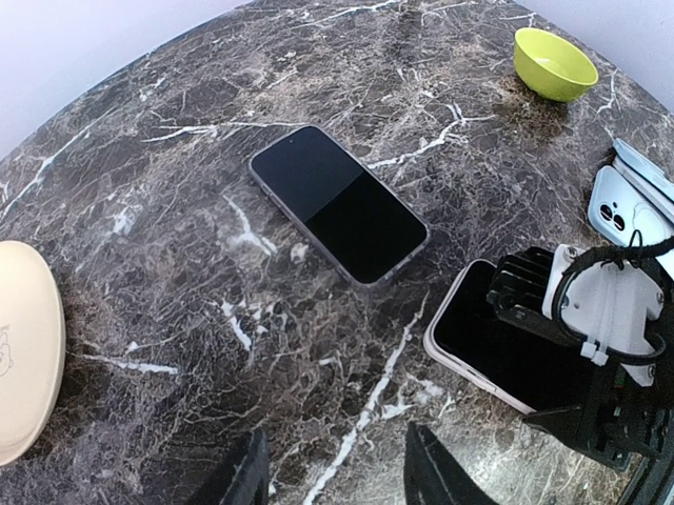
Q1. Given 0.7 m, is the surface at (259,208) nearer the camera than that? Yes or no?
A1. Yes

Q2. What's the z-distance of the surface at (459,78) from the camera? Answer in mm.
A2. 360 mm

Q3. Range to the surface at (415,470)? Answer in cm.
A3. 8.1 cm

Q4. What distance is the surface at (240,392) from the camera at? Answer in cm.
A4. 22.2 cm

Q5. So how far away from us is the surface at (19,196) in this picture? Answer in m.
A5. 0.296 m

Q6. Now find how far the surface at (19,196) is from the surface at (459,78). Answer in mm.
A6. 515 mm

